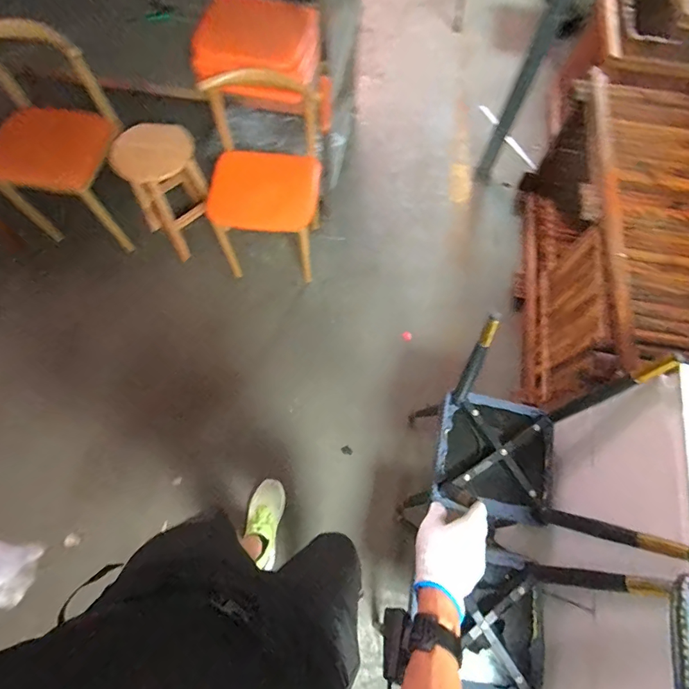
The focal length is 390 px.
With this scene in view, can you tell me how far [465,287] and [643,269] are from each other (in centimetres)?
64.3

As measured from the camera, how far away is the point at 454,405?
1057 mm

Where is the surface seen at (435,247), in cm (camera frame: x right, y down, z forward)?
(42.1, -44.8, 181.1)

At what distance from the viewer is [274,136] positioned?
1.82 metres

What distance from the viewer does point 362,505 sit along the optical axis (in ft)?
4.59

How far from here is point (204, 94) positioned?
4.118 feet

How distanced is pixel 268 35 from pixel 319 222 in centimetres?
70.1

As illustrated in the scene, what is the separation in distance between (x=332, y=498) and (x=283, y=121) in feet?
5.35

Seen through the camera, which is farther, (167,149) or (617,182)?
(167,149)

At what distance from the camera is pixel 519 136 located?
1935 millimetres

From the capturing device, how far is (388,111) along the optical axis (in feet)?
6.62

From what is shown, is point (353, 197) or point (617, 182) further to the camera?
point (353, 197)

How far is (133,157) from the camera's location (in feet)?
4.80

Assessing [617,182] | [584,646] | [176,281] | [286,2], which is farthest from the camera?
[176,281]

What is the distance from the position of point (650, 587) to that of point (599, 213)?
1.00 meters

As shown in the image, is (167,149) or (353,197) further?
(353,197)

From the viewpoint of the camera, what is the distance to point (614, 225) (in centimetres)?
113.3

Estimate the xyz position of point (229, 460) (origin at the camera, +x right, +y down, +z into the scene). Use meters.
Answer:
(-0.441, 0.449, 1.514)

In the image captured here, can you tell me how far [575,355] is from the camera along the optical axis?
1.28 m

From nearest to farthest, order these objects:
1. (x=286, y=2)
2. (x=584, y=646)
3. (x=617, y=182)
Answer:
(x=584, y=646), (x=617, y=182), (x=286, y=2)

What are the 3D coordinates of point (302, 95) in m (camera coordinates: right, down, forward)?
(-0.143, -0.847, 1.335)

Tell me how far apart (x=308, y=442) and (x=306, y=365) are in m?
0.30

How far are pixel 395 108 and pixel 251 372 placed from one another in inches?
60.70
